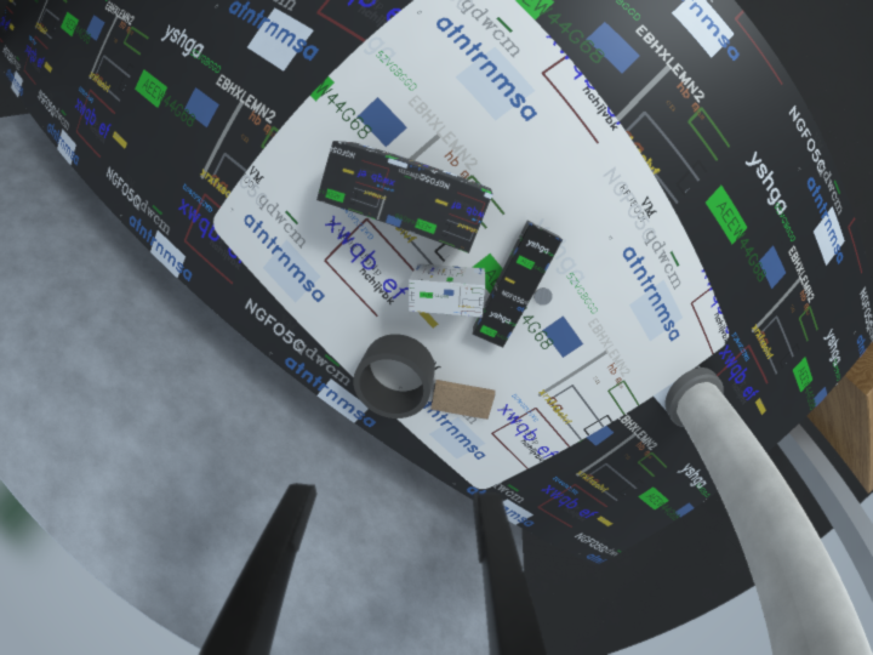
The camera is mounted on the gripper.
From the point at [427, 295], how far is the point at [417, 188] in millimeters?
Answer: Approx. 103 millimeters.
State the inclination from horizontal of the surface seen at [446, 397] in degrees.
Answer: Approx. 0 deg.
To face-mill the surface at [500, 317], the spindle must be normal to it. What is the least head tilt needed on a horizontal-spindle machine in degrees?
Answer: Approx. 90 deg.
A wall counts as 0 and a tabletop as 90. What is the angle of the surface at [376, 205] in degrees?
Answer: Approx. 90 deg.
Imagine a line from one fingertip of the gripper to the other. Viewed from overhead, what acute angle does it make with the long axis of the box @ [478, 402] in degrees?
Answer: Approx. 7 deg.
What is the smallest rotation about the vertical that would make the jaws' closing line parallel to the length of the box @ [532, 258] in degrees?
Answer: Approx. 69 deg.
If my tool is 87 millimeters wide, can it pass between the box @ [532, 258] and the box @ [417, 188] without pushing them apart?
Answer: Nope.
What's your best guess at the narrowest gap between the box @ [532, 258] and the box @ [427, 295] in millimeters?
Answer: Approx. 6 millimeters.
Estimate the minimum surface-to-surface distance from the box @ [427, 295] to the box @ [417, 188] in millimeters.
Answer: Approx. 32 millimeters.
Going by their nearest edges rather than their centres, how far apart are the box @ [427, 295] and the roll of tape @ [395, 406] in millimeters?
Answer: Approx. 58 millimeters.
